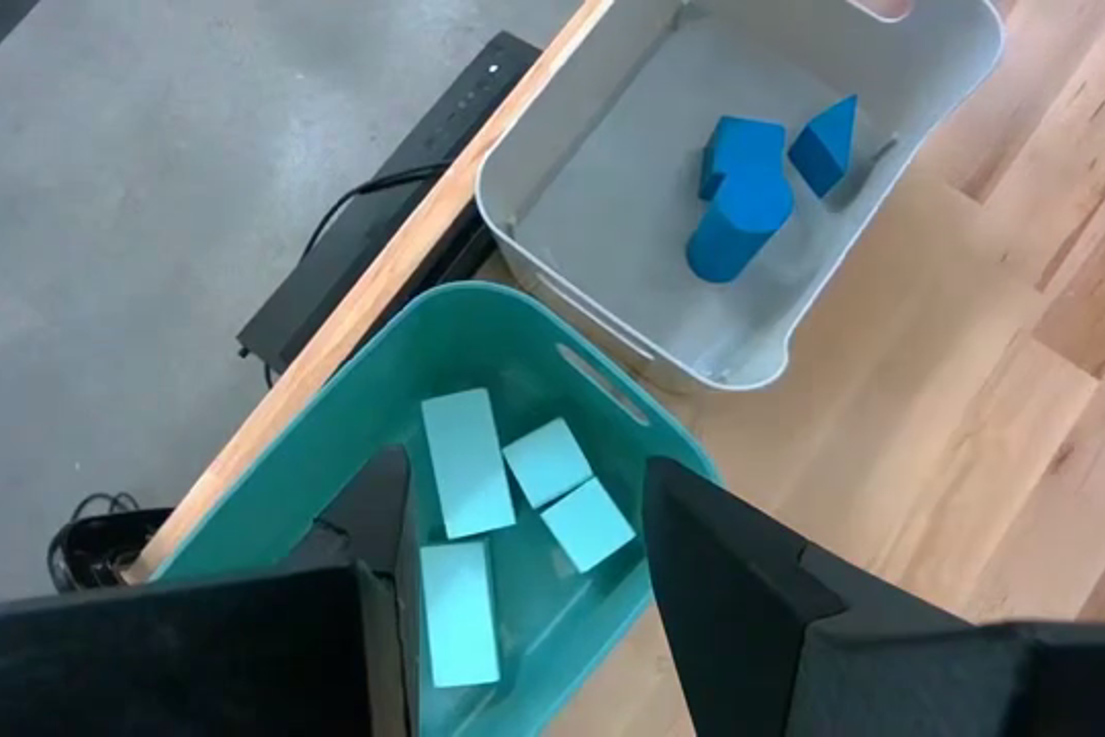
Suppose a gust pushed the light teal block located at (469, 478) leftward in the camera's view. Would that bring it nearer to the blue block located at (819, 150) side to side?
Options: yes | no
no
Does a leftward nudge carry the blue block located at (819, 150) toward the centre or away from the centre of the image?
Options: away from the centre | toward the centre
toward the centre
